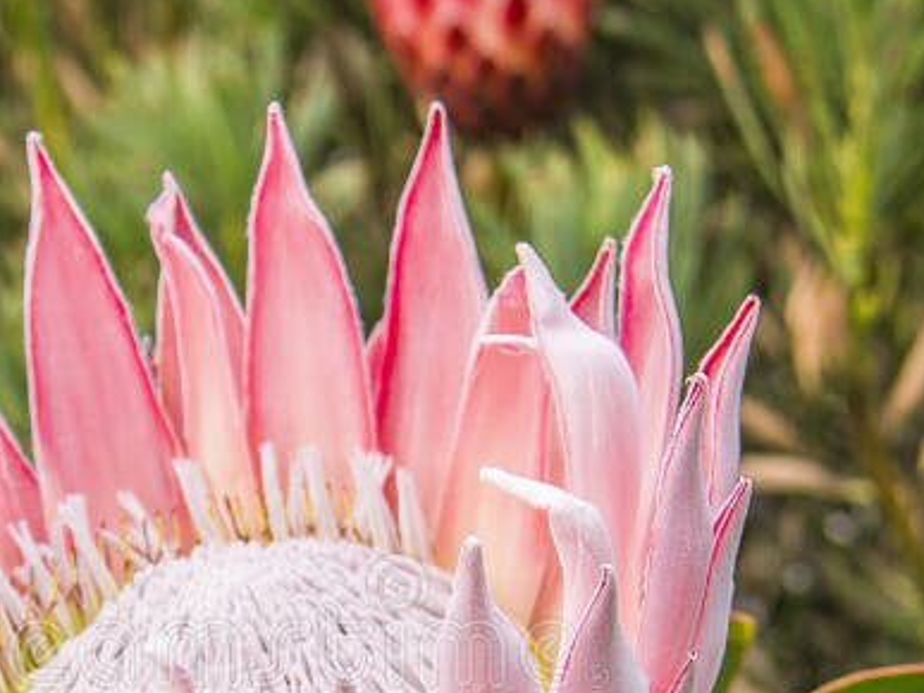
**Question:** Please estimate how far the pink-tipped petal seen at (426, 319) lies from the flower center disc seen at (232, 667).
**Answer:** My estimate is 6.5 cm.

